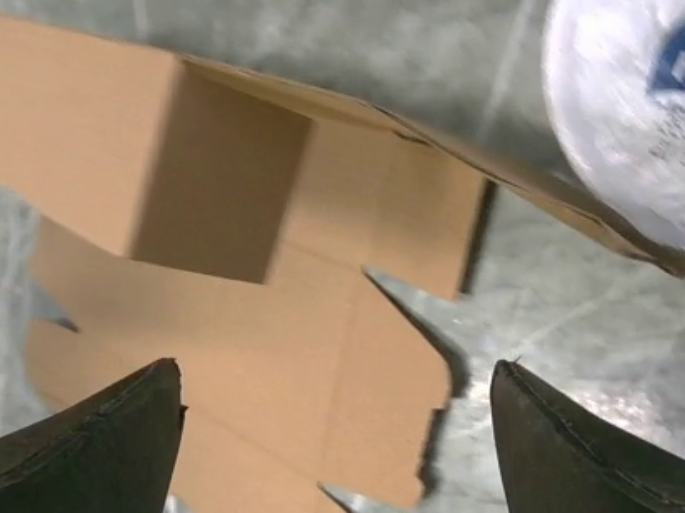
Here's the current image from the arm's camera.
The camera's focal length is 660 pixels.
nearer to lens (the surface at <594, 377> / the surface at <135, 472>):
surface at <135, 472>
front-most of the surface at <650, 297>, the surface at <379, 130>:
surface at <650, 297>
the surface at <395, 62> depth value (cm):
22.1
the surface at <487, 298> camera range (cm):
20.6
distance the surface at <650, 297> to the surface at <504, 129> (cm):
6.5
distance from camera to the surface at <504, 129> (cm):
19.8
